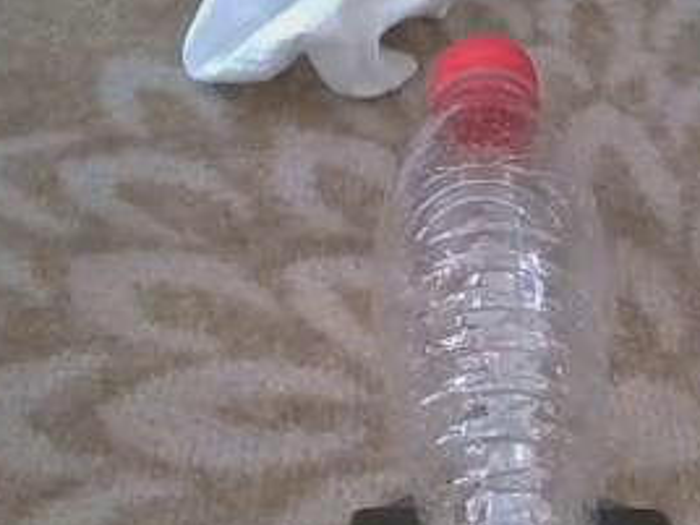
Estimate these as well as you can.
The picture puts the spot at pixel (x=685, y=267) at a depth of 30.4 cm.
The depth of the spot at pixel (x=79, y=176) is 33.7 cm.
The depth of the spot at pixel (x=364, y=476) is 25.8 cm.
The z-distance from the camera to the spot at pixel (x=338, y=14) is 33.9 cm.
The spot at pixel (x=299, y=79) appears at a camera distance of 36.9 cm.
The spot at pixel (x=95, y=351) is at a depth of 28.8 cm.
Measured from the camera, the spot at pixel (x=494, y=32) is 38.7 cm away.
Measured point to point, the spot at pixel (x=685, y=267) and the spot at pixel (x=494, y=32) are 13.0 cm apart.
